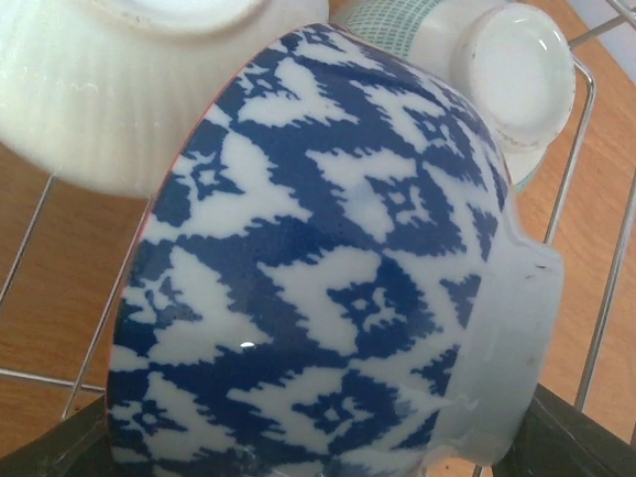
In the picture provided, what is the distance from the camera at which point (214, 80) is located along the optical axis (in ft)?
0.36

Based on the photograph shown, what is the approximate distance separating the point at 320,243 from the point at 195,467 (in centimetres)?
4.0

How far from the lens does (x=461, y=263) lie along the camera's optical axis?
0.221ft

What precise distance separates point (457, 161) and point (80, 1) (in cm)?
8.4

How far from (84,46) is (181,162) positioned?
58mm

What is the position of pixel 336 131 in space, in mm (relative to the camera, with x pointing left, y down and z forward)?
(-3, -16, 65)

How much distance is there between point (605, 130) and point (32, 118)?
32.3 cm

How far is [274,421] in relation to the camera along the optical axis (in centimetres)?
6.1

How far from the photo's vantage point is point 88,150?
0.12 metres

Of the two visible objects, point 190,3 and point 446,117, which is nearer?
point 446,117

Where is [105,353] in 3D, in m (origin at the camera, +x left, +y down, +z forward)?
(0.084, 0.045, 0.171)

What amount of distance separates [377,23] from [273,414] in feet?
0.45

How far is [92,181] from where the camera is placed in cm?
12.6

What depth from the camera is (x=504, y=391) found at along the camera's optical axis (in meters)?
0.07

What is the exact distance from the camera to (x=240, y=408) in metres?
0.06

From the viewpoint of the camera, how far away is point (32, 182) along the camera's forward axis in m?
0.16

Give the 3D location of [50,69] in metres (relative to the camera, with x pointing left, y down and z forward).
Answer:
(0.061, -0.038, 0.098)

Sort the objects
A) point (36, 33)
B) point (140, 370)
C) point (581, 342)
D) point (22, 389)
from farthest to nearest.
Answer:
point (581, 342)
point (22, 389)
point (36, 33)
point (140, 370)

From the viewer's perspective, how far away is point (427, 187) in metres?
0.07

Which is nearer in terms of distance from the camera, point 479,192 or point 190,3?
point 479,192

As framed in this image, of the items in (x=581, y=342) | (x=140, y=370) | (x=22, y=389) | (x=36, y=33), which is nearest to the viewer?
(x=140, y=370)

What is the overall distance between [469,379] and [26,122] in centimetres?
11.8

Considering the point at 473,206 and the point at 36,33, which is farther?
the point at 36,33
